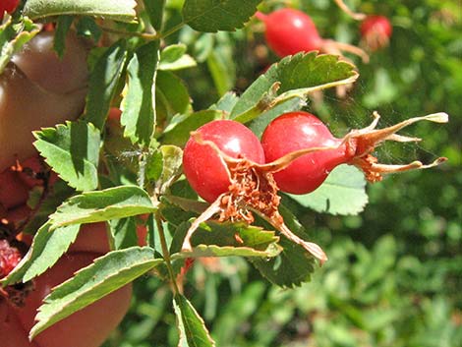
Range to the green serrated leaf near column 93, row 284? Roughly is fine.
approx. 181 millimeters
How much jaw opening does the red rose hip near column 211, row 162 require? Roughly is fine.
approx. 13 millimeters
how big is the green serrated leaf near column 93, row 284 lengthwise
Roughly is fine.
approx. 24 millimeters
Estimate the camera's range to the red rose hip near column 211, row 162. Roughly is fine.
approx. 181 millimeters
